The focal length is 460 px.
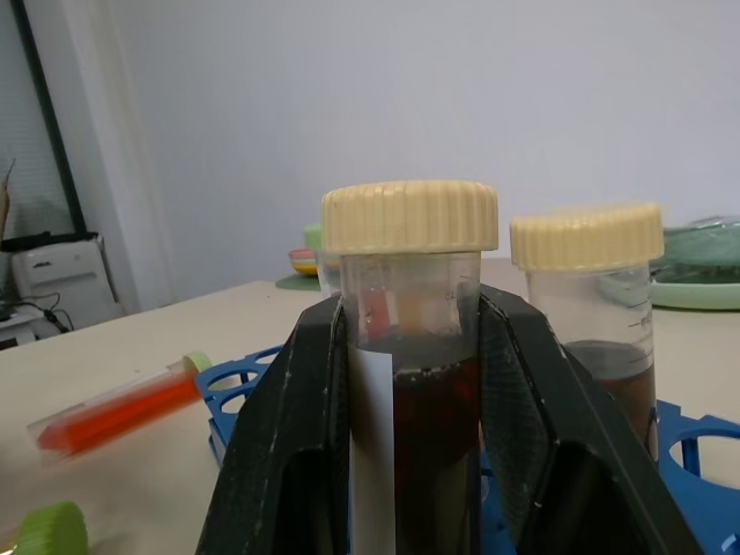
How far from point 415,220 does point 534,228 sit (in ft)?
0.200

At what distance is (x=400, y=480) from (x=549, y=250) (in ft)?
0.233

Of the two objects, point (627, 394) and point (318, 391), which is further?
point (627, 394)

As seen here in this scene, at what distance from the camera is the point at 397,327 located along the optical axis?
77 mm

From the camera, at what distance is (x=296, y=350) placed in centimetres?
7.3

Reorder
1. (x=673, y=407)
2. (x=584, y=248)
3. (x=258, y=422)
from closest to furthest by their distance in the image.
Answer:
(x=258, y=422), (x=584, y=248), (x=673, y=407)

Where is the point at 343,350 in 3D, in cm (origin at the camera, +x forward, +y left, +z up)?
(8.1, 0.4, -1.3)

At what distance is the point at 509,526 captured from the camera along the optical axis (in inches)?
2.78

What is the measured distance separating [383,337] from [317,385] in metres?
0.017

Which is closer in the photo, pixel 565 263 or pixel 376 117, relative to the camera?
pixel 565 263

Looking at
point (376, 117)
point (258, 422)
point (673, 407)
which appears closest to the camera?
point (258, 422)

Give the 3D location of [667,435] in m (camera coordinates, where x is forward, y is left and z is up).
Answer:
(0.135, -0.092, -0.048)

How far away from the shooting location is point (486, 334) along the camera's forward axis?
8.2cm

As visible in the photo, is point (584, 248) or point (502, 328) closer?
point (502, 328)

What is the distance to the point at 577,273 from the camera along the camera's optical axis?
11.3cm

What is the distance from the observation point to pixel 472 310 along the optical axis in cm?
8.2

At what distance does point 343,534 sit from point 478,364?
0.121 ft

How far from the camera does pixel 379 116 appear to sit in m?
0.772

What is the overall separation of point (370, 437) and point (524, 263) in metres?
0.070

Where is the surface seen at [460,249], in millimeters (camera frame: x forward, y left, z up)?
(74, -16, 4)

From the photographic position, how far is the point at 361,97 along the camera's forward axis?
2.571 ft

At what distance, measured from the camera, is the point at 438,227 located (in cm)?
7.3

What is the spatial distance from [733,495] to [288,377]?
12.3 centimetres
